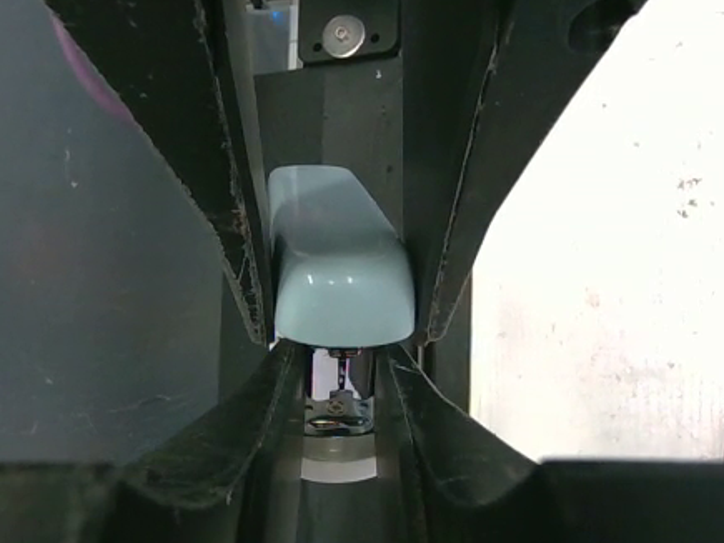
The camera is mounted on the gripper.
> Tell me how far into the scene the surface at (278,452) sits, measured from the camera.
Close to 8.9 centimeters.
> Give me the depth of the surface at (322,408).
It's roughly 14.6 centimeters from the lens.
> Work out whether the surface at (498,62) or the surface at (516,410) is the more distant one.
The more distant is the surface at (516,410).
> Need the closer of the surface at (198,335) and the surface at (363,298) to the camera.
The surface at (363,298) is closer.
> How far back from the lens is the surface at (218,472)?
That's 7.6 centimeters.
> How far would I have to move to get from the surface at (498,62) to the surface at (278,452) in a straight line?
Best guess: 6.0 centimeters.
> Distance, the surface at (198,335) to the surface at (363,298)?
About 33.8 centimeters.
